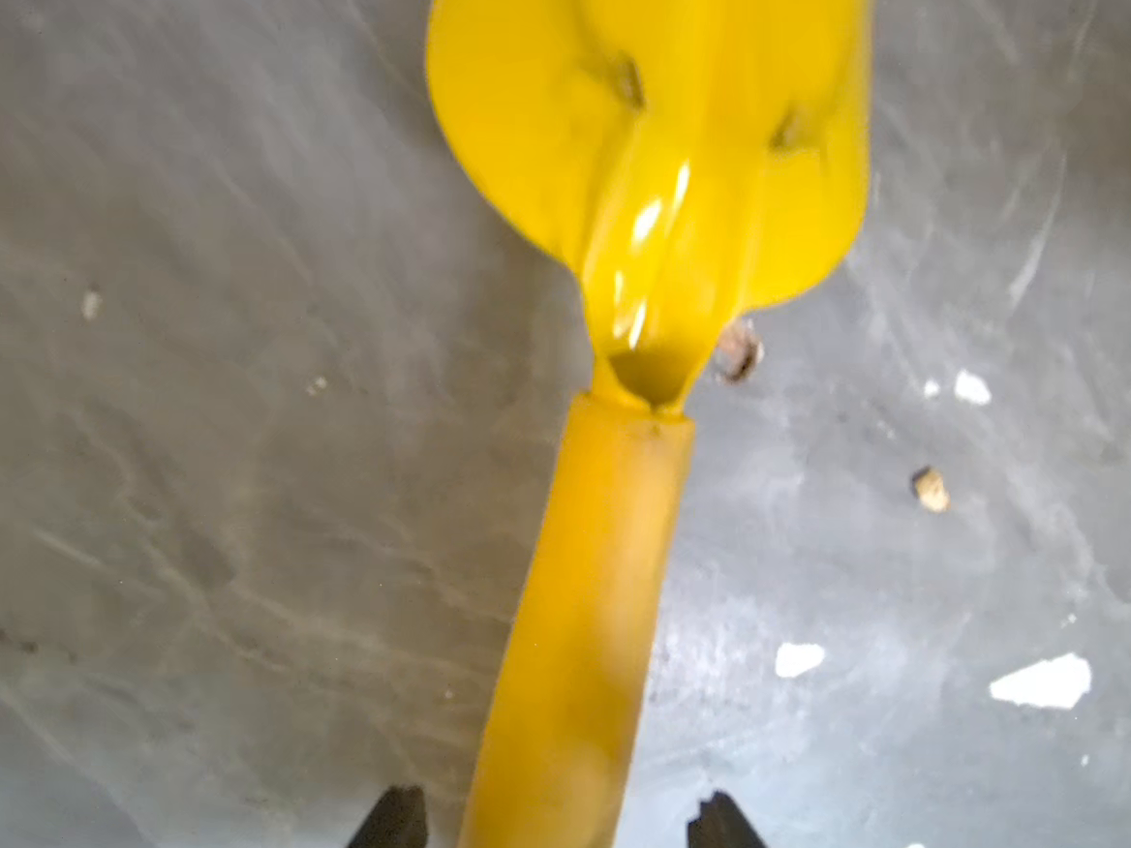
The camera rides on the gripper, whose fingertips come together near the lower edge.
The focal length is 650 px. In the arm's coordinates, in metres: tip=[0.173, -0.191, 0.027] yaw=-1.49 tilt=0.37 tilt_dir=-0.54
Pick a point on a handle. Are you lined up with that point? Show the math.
Handle: pixel (569, 690)
Going straight down, the gripper lands at: (542, 828)
Gap right in the image ≈ 0.003 m
Gap up in the image ≈ 0.023 m
Image right, in the arm's axes = (cos(yaw), sin(yaw)) = (cos(-1.49), sin(-1.49)) = (0.081, -0.997)
Image up, in the arm's axes = (-sin(yaw), cos(yaw)) = (0.997, 0.081)
Move = gap right × image right + gap up × image up = 0.003 × (0.081, -0.997) + 0.023 × (0.997, 0.081) = (0.023, -0.001) m
Target = tip + move = (0.173, -0.191) + (0.023, -0.001) = (0.196, -0.192) m
Length of the move = √(0.023² + (-0.001)²) = 0.023 m
Lined up (within 0.02 m)? 0.023 ≥ 0.02, so no
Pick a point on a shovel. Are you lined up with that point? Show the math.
Shovel: pixel (647, 49)
Going straight down, the gripper lands at: (542, 828)
Gap right in the image ≈ 0.012 m
Gap up in the image ≈ 0.096 m
Image right, in the arm's axes = (cos(yaw), sin(yaw)) = (cos(-1.49), sin(-1.49)) = (0.081, -0.997)
Image up, in the arm's axes = (-sin(yaw), cos(yaw)) = (0.997, 0.081)
Move = gap right × image right + gap up × image up = 0.012 × (0.081, -0.997) + 0.096 × (0.997, 0.081) = (0.097, -0.004) m
Target = tip + move = (0.173, -0.191) + (0.097, -0.004) = (0.270, -0.195) m
Length of the move = √(0.097² + (-0.004)²) = 0.097 m
Lined up (within 0.02 m)? 0.097 ≥ 0.02, so no
